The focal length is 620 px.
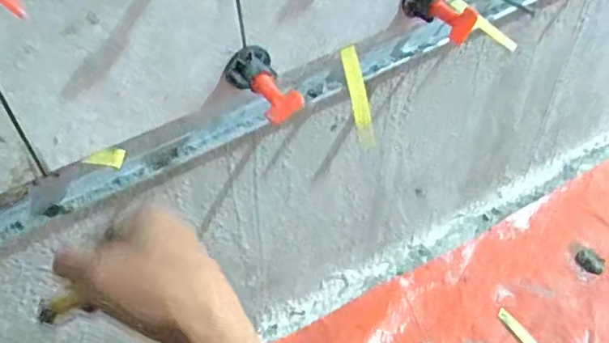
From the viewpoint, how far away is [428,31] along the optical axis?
1.768 ft

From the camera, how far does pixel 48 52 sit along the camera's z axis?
13.61 inches

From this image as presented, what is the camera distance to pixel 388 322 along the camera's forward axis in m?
0.718

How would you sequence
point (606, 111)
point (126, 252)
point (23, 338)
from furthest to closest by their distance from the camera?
point (606, 111)
point (23, 338)
point (126, 252)

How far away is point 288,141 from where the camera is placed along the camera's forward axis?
542mm

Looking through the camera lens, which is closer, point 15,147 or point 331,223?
point 15,147

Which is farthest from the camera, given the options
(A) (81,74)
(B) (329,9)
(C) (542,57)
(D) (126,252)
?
(C) (542,57)

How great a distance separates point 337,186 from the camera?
624 mm

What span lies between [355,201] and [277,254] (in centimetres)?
9.9

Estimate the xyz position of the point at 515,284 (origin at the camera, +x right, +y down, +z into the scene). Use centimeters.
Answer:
(25.8, 13.8, 75.5)

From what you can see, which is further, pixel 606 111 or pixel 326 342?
pixel 606 111

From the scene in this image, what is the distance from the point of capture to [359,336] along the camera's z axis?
0.707 meters

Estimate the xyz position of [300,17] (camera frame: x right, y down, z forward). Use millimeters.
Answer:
(-3, -108, 432)

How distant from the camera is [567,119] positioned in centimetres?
84.2

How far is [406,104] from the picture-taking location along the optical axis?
0.600 metres

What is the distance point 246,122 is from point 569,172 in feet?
1.853

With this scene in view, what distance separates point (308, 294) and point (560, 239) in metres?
0.339

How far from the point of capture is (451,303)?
75.3 cm

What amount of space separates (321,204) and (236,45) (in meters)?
0.255

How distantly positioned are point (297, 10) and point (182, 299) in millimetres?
217

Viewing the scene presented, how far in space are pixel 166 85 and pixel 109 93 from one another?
3.7 centimetres

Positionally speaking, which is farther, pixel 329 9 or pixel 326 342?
pixel 326 342

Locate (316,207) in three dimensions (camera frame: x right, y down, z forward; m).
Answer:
(0.012, 0.037, 0.629)
